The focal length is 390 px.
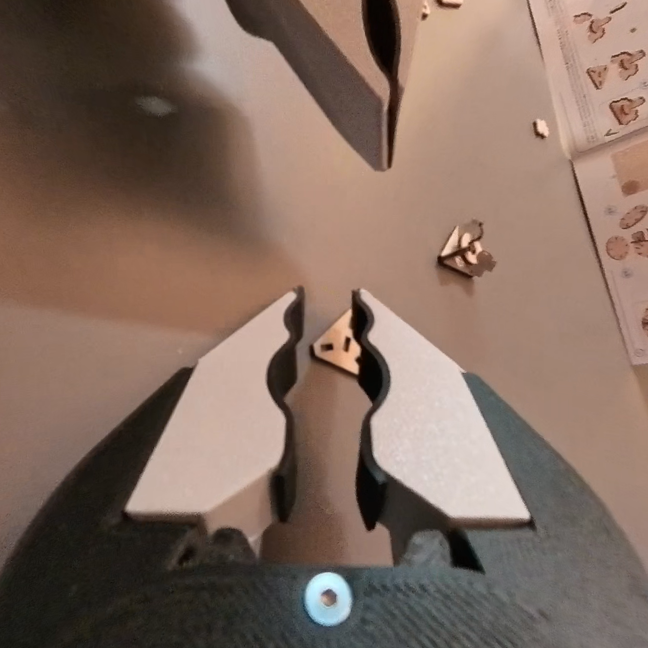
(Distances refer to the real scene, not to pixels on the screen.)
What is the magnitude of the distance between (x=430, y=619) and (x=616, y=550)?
0.033m

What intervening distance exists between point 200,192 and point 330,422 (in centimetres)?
9.9

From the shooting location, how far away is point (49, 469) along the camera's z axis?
10.5 cm

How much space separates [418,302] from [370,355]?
10.3cm

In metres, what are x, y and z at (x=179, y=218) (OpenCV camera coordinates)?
(-0.050, -0.036, 0.138)

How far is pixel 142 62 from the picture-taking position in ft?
0.460

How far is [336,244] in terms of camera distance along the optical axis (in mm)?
174

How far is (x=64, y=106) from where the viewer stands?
12.4 cm

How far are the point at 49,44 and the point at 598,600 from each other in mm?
189

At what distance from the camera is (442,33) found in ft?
0.839

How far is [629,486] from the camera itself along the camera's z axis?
282 mm

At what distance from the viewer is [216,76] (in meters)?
0.156

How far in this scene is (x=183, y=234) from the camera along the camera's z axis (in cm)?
13.7

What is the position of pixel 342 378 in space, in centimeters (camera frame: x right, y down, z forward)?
(0.8, 2.3, 16.3)

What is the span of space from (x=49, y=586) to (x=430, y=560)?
5.3 centimetres

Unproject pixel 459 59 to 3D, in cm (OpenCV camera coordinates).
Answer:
(9.1, -17.6, 26.2)

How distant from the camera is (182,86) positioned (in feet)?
0.484
